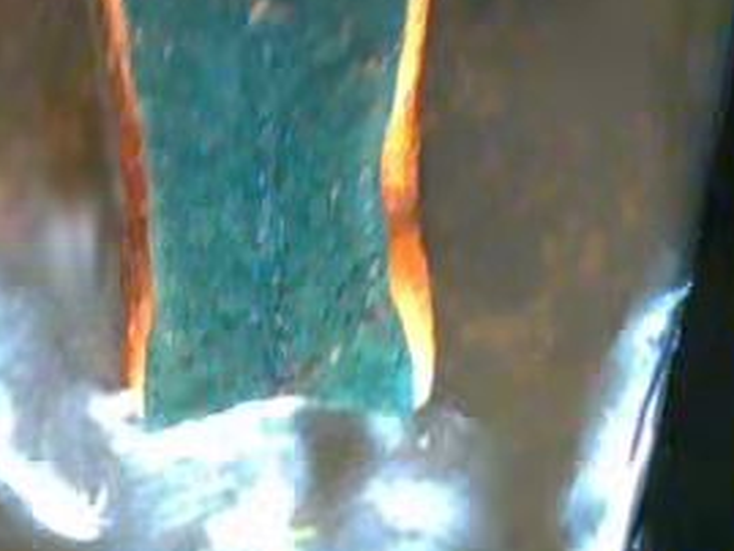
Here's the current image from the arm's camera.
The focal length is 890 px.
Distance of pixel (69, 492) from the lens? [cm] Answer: 18.0 cm.
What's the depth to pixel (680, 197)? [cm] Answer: 17.8 cm.
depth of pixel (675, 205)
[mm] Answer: 179 mm.
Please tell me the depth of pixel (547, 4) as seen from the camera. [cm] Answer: 16.2 cm.
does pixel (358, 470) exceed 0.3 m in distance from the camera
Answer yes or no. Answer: No.
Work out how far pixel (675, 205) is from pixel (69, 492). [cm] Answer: 13.6 cm.
